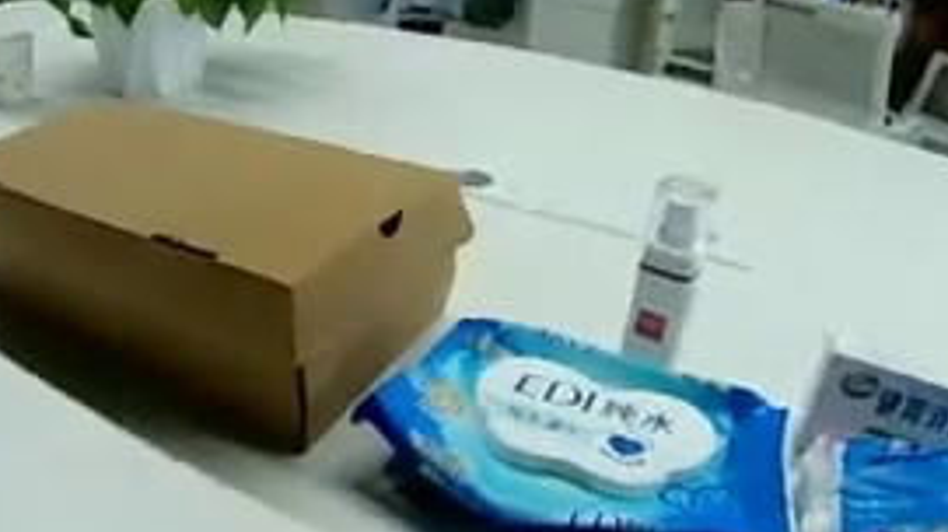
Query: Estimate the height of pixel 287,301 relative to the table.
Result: It's 8.3 centimetres up.
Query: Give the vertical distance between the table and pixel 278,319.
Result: Its height is 7.3 centimetres.
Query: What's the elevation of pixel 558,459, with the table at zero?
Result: Its height is 3.7 centimetres.
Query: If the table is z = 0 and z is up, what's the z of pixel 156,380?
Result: Its height is 0.0 centimetres.
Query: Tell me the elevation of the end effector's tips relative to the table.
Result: The tips are 13.1 centimetres up.
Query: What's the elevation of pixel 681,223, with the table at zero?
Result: Its height is 10.6 centimetres.
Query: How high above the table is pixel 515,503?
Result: Its height is 3.2 centimetres.
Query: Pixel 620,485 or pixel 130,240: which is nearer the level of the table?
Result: It's pixel 620,485.
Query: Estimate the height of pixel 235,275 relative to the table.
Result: It's 8.8 centimetres up.
